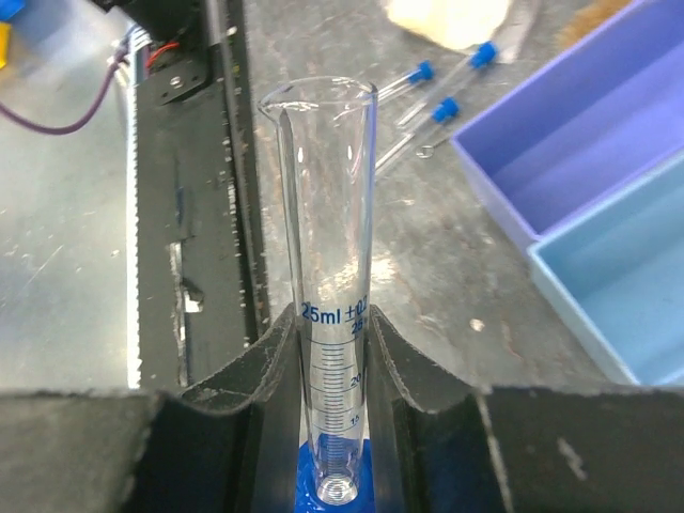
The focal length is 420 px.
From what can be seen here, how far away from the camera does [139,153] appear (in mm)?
436

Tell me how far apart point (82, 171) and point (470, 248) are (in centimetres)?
43.7

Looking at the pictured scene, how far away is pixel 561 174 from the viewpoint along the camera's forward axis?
26.1cm

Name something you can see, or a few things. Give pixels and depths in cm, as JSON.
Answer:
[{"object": "light blue tray", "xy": [620, 289], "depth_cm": 23.2}, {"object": "purple rectangular tray", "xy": [577, 139], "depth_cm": 26.2}, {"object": "whitish bag", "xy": [449, 16], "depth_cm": 30.9}]

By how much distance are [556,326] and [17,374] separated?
0.50 m

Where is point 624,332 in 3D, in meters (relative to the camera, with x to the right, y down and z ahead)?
(0.156, 0.041, 0.227)

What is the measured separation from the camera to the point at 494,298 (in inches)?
10.35

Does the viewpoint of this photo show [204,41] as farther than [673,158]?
Yes

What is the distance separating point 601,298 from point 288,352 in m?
0.21

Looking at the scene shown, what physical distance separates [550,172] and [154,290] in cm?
33.4

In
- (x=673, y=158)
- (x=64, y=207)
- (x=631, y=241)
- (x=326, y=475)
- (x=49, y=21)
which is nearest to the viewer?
(x=326, y=475)

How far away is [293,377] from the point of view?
0.325ft

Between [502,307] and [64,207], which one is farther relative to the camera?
[64,207]

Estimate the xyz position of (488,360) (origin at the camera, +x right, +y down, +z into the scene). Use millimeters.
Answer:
(91, 63, 256)

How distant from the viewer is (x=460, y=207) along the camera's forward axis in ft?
0.94

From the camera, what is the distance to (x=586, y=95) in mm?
250

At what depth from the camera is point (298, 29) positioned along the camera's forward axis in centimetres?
39.2

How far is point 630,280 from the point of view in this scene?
232 mm
